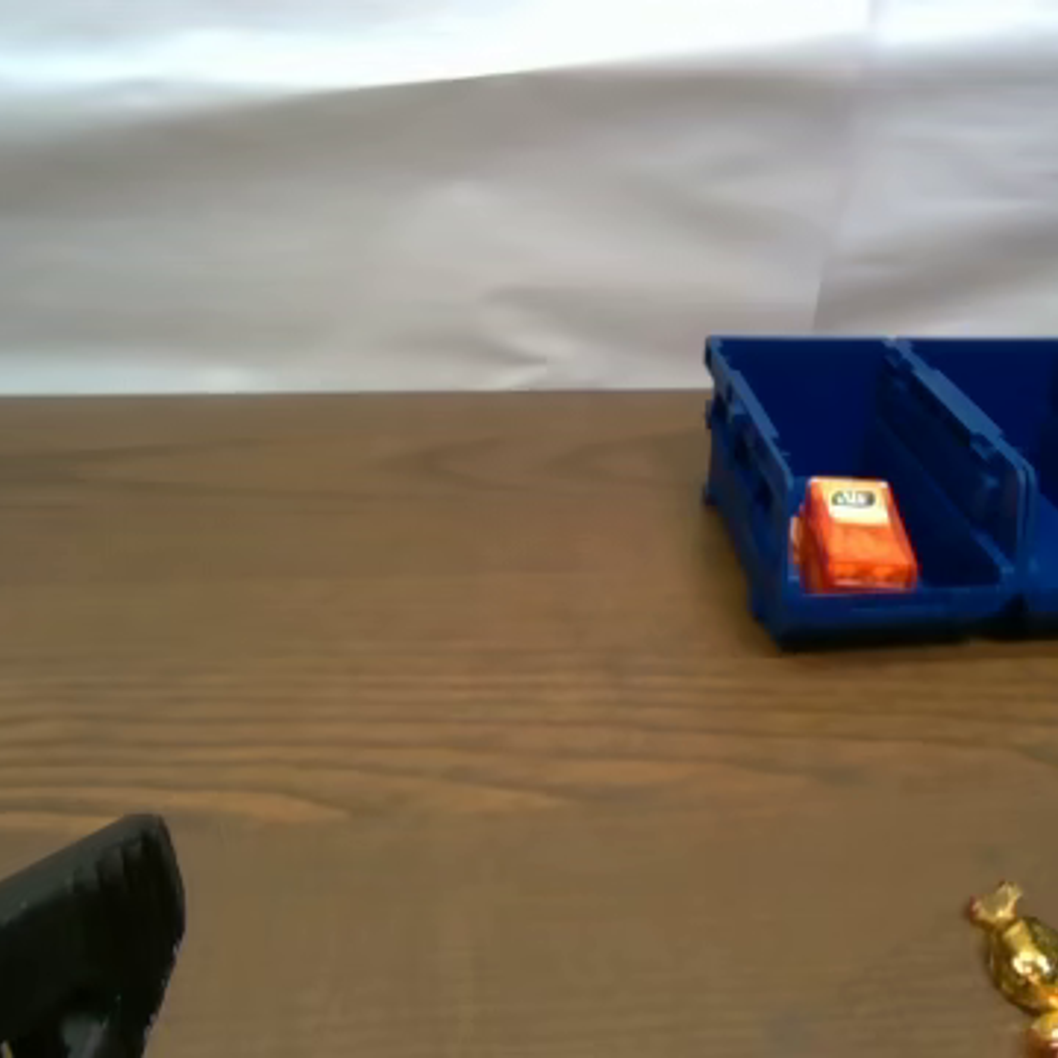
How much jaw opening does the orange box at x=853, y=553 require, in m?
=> 0.044 m.
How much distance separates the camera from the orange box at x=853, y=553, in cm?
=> 38.8 cm.
